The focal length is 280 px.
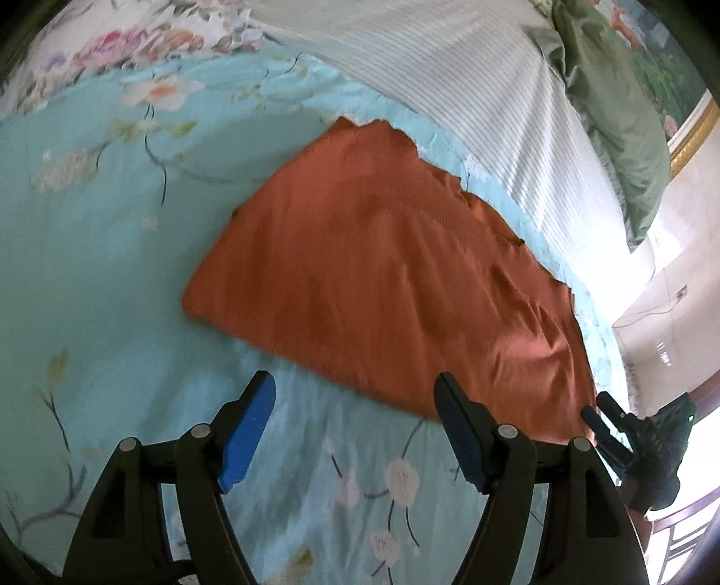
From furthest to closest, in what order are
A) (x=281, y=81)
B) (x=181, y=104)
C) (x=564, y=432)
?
(x=281, y=81)
(x=564, y=432)
(x=181, y=104)

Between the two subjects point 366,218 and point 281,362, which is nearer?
point 281,362

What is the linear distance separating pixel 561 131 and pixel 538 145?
7.0cm

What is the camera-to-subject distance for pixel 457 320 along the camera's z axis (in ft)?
0.658

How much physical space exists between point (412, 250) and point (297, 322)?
0.107m

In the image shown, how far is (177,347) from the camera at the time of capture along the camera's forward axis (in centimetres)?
11.4

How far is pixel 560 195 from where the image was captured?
1.460 ft

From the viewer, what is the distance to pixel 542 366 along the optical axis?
0.261 m

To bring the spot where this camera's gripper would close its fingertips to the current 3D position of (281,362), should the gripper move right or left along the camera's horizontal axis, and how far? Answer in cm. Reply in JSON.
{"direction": "left", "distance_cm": 3.7}

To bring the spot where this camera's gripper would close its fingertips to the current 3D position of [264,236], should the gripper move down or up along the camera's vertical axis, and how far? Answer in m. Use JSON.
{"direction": "up", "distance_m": 0.074}

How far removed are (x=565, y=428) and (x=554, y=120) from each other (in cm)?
52.2

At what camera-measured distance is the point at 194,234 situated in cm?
14.7

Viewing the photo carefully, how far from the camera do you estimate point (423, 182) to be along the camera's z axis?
0.293 m

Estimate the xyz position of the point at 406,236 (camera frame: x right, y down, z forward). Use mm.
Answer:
(41, -52, 209)

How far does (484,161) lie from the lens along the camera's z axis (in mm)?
443

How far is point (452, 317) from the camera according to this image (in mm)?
199

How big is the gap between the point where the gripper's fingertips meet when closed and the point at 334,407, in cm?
2.5

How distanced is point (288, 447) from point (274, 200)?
144mm

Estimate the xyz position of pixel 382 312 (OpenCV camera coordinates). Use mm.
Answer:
(18, 6, 176)

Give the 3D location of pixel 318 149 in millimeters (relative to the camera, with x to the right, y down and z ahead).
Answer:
(-28, -123, 198)

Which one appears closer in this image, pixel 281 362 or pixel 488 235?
pixel 281 362

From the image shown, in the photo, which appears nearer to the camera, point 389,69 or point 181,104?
point 181,104

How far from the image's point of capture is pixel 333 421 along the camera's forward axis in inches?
5.37

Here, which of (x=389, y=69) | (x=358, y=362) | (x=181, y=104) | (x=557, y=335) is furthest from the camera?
(x=389, y=69)

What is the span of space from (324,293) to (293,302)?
2.0 cm

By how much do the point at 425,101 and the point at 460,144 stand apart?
10.4cm

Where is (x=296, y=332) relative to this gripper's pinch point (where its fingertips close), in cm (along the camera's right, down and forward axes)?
(-3.0, -1.9, 1.5)
